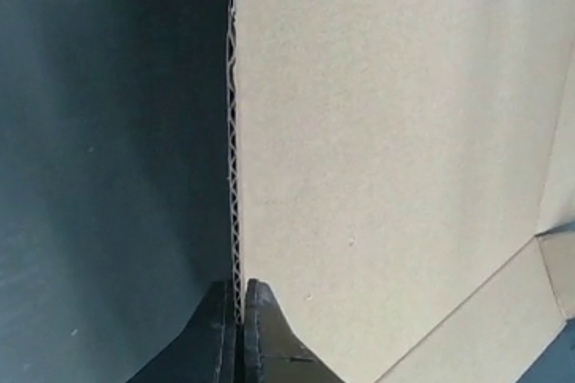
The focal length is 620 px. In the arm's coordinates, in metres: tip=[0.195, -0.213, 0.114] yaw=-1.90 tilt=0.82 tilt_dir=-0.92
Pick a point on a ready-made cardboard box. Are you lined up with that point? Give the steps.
Ready-made cardboard box: at (449, 40)
Where the gripper would land if lowered vertically: (106, 217)
Error right in the picture ≈ 0.127 m
Error up in the picture ≈ 0.067 m
Picture right, in the arm's axes = (cos(yaw), sin(yaw)) = (cos(-1.90), sin(-1.90)) = (-0.323, -0.946)
Picture up, in the arm's axes = (-sin(yaw), cos(yaw)) = (0.946, -0.323)
Move = error right × picture right + error up × picture up = 0.127 × (-0.323, -0.946) + 0.067 × (0.946, -0.323) = (0.022, -0.142) m
Goal = tip + move = (0.195, -0.213) + (0.022, -0.142) = (0.217, -0.355) m
Distance to move = √(0.022² + (-0.142)²) = 0.144 m
Lined up (within 0.02 m)? 0.144 ≥ 0.02, so no
